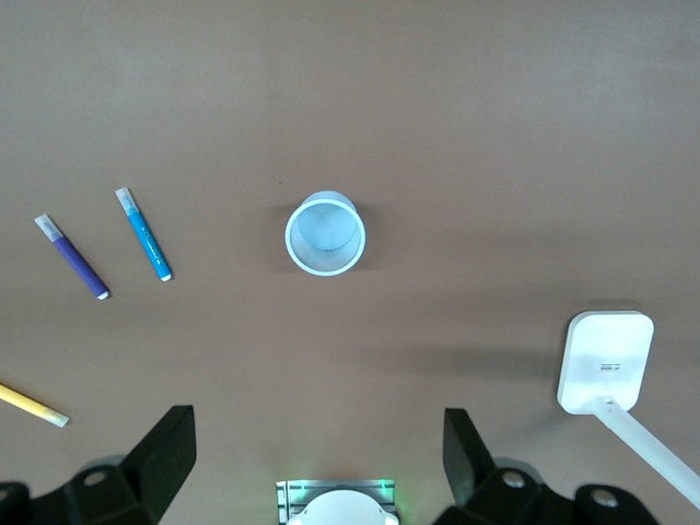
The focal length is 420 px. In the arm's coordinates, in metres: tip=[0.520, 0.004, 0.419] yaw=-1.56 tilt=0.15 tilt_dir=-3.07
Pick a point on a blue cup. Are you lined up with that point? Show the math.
Blue cup: at (325, 235)
Where the gripper would land: (338, 226)
Offset right in the picture ≈ -0.018 m
Offset up in the picture ≈ -0.013 m
Picture right, in the arm's axes = (cos(yaw), sin(yaw)) = (cos(-1.56), sin(-1.56)) = (0.011, -1.000)
Picture up, in the arm's axes = (-sin(yaw), cos(yaw)) = (1.000, 0.011)
Move = offset right * picture right + offset up * picture up = -0.018 * (0.011, -1.000) + (-0.013) * (1.000, 0.011) = (-0.013, 0.018) m
New position = tip + move = (0.520, 0.004) + (-0.013, 0.018) = (0.507, 0.022) m
Length of the move = sqrt((-0.013)^2 + 0.018^2) = 0.022 m
Lined up (within 0.02 m)? 0.022 >= 0.02, so no
